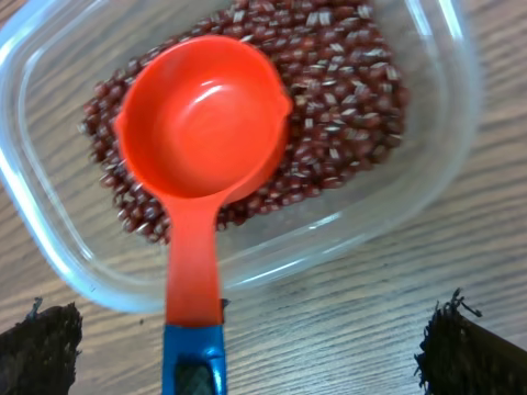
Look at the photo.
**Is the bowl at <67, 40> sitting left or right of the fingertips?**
left

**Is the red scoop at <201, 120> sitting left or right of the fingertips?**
left

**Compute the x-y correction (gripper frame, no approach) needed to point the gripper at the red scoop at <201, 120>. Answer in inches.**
0.9in to the left, then 1.5in up

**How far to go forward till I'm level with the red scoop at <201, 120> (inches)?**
3.2in

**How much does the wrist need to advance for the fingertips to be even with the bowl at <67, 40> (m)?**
0.141m

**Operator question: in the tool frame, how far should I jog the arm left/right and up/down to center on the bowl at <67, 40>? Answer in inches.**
4.1in to the left, then 2.7in up

